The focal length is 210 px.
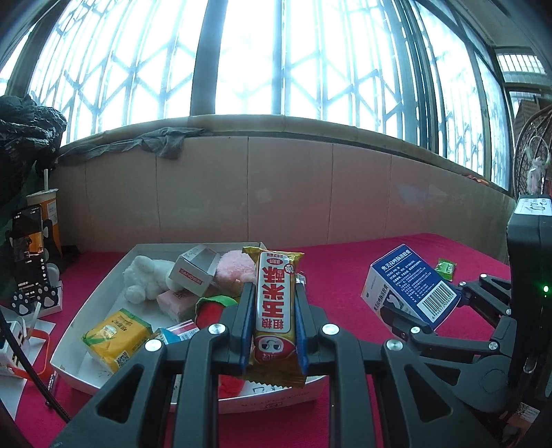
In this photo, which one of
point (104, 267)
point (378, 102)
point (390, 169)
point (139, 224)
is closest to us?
point (104, 267)

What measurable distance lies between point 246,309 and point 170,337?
0.315 ft

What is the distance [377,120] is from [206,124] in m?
0.66

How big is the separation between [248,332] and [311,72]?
80.2 centimetres

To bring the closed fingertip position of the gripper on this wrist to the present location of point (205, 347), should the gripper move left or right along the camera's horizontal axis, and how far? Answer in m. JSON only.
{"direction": "left", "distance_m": 0.023}

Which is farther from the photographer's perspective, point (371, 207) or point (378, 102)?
point (378, 102)

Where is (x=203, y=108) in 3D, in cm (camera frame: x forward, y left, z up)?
(46.3, 17.9, 32.9)

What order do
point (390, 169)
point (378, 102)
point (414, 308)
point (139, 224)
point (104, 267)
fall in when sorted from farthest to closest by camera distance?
point (378, 102) > point (390, 169) > point (139, 224) > point (104, 267) > point (414, 308)

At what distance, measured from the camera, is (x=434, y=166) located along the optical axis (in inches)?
21.02

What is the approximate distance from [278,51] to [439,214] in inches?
30.69

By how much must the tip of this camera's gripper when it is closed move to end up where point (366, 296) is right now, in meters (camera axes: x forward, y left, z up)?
(0.049, -0.088, -0.024)

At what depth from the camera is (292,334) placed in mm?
87

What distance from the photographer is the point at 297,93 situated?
1.957ft

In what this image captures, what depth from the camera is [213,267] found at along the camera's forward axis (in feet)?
0.79

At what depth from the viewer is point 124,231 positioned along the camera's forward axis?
1.282ft

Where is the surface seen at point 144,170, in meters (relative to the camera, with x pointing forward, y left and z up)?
(0.367, 0.266, 0.133)

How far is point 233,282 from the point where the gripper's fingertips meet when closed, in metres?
0.12

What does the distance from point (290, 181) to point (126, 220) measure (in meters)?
0.37

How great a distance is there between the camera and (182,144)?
37.3 cm

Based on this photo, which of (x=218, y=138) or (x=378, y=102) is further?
(x=378, y=102)

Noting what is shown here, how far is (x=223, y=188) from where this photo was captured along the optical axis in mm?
419

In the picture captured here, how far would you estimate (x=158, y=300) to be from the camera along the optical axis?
0.744 ft

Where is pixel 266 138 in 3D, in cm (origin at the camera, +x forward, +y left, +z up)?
(40.8, 1.3, 19.7)

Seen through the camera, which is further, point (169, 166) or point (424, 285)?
point (169, 166)

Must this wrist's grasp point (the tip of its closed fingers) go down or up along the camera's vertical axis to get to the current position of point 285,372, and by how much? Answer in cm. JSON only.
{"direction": "down", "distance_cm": 3.1}

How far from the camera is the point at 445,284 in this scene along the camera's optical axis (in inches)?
5.02

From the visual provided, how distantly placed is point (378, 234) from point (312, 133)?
1.066 feet
